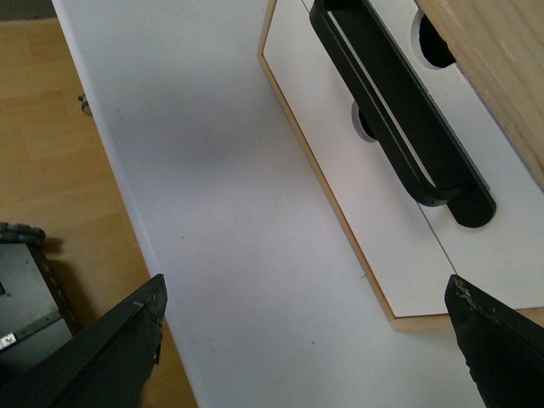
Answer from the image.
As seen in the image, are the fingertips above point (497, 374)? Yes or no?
yes
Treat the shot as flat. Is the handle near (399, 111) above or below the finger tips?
above
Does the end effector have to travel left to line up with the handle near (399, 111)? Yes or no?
no
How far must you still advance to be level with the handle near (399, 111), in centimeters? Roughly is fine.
15
